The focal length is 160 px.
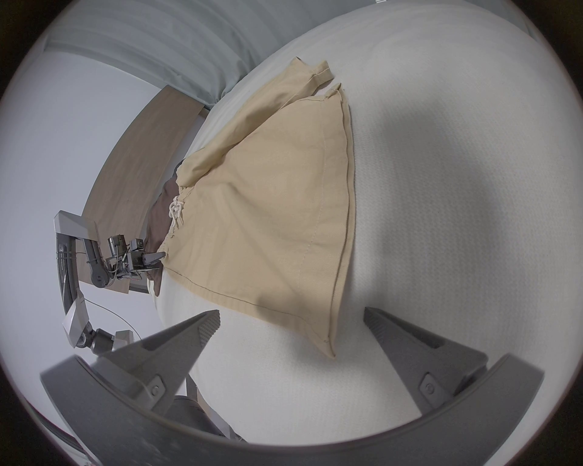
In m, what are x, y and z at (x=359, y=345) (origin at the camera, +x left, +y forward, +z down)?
(-0.036, 0.067, 0.058)

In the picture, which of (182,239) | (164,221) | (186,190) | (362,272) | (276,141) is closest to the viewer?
(362,272)

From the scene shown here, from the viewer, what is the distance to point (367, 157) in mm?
93

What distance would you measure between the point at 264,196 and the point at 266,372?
0.155 meters

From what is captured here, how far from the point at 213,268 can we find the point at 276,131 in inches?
7.14

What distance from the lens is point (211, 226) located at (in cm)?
20.4

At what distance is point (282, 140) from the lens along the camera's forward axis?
160 millimetres

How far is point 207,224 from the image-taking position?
0.700 ft

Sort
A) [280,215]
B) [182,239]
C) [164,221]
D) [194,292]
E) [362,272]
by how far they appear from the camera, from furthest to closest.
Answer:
1. [164,221]
2. [182,239]
3. [194,292]
4. [280,215]
5. [362,272]

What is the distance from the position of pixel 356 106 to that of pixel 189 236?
0.979 feet

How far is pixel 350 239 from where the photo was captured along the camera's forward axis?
8.8 cm

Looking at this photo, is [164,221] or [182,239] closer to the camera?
[182,239]

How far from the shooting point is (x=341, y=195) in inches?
3.90

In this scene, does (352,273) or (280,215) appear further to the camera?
(280,215)

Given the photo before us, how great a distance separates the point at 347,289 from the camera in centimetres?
8.1

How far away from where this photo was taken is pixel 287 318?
10.0 cm

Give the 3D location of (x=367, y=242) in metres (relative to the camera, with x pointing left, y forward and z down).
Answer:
(-0.042, 0.081, 0.005)

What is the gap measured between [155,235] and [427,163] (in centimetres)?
63.5

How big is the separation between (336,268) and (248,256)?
8.7cm

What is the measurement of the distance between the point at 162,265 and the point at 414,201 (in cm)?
59.9

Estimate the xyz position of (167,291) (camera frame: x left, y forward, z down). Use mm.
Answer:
(315, 326, 148)

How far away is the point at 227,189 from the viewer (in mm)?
193

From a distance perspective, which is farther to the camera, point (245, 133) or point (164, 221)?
point (164, 221)
